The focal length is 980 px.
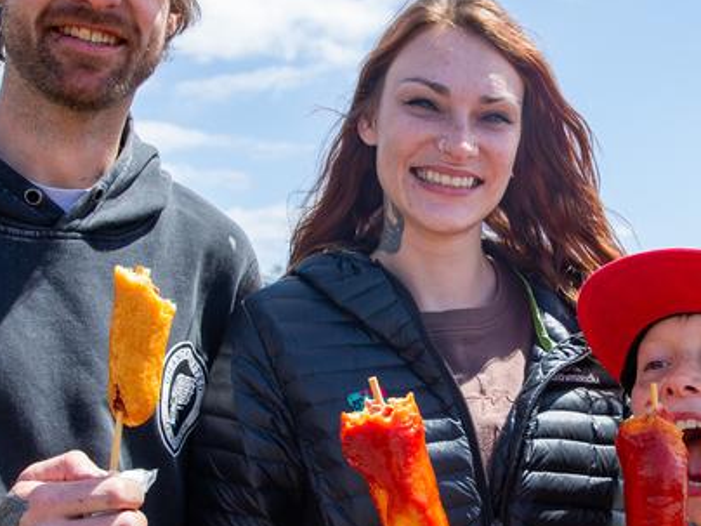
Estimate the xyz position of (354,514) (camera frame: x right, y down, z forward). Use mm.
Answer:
(13, 759, 2930)

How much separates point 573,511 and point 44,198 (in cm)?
189

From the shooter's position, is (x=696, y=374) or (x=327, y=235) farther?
(x=327, y=235)

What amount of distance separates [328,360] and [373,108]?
119 cm

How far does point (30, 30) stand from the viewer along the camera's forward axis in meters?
3.13

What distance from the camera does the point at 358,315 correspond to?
10.3 feet

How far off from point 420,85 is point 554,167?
2.75ft

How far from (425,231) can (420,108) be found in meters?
0.44

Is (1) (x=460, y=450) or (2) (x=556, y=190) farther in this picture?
(2) (x=556, y=190)

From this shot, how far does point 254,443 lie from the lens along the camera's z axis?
300 cm

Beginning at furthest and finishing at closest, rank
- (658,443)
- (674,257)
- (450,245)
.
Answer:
(450,245)
(674,257)
(658,443)

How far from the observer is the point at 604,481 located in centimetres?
306

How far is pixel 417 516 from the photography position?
2.35 metres

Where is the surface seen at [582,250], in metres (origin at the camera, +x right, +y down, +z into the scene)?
(0.92, -0.05, 3.89)

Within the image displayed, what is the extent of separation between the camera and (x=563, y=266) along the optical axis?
3859mm

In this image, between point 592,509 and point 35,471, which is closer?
point 35,471

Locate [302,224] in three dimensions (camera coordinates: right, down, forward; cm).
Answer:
(-20, -16, 405)

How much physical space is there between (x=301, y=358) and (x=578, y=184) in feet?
5.31

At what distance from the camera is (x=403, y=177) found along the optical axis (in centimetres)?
348

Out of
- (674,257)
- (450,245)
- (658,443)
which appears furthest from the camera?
(450,245)

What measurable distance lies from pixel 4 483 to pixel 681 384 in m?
1.91

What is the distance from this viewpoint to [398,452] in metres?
2.32

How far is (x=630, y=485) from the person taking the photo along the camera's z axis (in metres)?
2.40
